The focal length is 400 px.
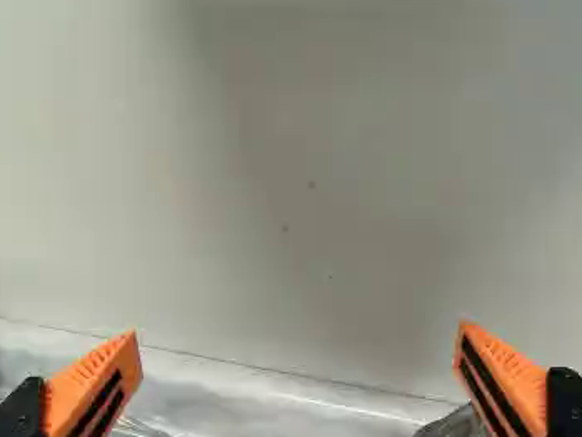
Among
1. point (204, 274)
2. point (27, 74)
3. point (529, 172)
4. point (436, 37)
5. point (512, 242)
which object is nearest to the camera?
point (436, 37)

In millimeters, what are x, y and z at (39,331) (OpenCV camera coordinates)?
(-285, 128, 444)

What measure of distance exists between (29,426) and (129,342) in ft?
0.211

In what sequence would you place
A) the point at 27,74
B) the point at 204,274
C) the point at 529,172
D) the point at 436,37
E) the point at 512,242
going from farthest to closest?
the point at 204,274 > the point at 27,74 > the point at 512,242 > the point at 529,172 > the point at 436,37

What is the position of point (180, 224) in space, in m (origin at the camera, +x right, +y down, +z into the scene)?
(-0.087, 0.005, 0.318)

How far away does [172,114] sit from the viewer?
0.887 ft

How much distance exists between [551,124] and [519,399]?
156 millimetres

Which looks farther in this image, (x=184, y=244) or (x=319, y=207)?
(x=184, y=244)

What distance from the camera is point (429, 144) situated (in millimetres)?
237

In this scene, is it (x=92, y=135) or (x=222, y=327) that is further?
(x=222, y=327)

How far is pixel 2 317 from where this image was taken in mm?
461

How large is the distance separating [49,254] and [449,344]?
36.8cm

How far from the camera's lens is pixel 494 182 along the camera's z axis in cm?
23.8

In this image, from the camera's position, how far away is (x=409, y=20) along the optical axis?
8.21 inches

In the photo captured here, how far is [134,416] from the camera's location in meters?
0.434

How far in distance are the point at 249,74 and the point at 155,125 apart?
0.079 metres

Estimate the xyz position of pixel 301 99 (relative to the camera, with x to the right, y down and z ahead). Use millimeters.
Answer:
(6, -70, 243)

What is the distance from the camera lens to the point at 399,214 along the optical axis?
0.265 m

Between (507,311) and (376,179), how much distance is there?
13.9cm

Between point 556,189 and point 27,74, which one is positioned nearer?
point 556,189

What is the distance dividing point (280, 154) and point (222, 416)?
28.6cm

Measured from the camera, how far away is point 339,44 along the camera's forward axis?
22.3 cm

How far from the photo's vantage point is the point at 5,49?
0.277 metres
